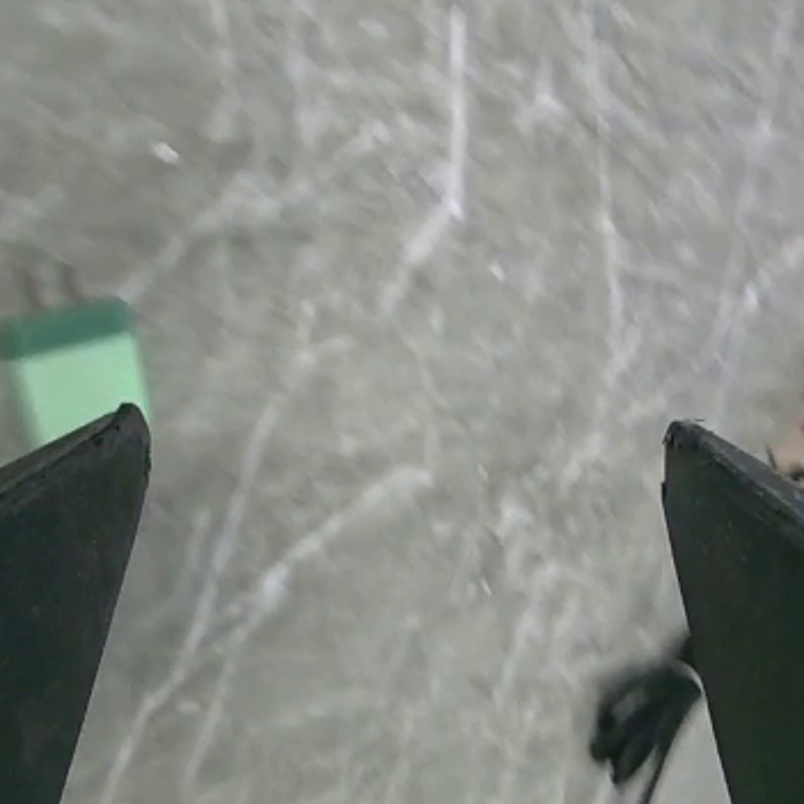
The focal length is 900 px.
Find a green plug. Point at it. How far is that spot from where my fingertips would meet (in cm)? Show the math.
Where the fingertips would meet: pixel (403, 438), depth ≈ 14.9 cm
Green plug: pixel (72, 358), depth ≈ 29.5 cm
Forward = object depth − fingertip depth = 29.5 − 14.9 = 14.6 cm
Right of the fingertips ≈ -11.5 cm
Down from the fingertips ≈ -0.9 cm
Distance = √(forward² + right² + down²) = √(14.6² + (-11.5)² + (-0.9)²) = 18.6 cm
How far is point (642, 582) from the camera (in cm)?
52.4
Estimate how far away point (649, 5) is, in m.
0.53
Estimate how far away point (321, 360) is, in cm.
38.7
